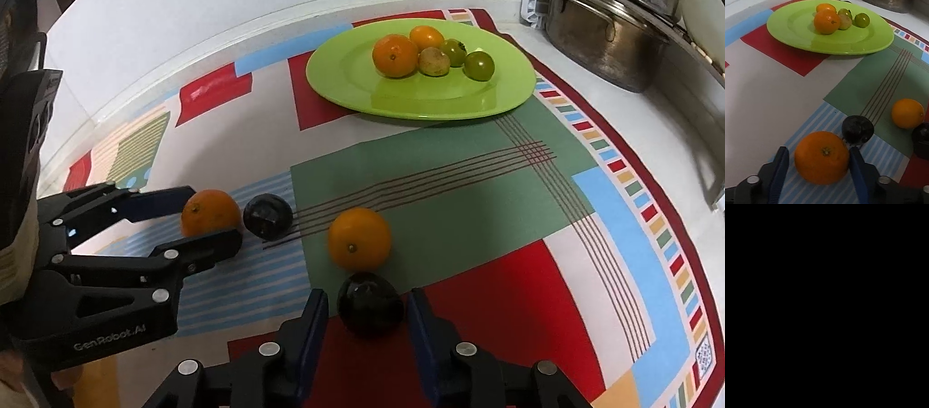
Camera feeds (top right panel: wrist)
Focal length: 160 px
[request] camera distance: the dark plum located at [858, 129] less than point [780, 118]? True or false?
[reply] True.
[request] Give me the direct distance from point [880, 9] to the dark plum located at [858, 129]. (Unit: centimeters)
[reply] Around 40.1 centimeters.
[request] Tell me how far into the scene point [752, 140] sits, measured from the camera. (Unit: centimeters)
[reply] I'd estimate 13.1 centimeters.
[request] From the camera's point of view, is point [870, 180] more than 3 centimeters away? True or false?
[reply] True.
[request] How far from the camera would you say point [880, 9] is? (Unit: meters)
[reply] Around 0.368 meters.
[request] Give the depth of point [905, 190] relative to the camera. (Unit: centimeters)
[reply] That's 7.0 centimeters.
